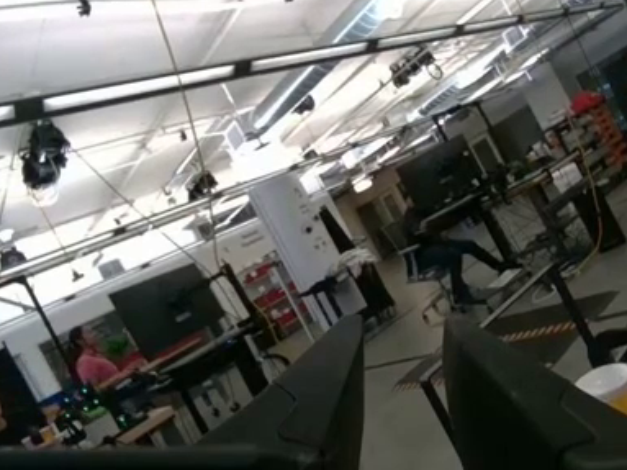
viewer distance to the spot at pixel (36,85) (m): 3.02
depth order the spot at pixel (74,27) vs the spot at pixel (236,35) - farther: spot at pixel (236,35)
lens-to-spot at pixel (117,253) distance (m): 4.14
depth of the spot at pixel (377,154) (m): 4.37
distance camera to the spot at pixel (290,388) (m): 0.07
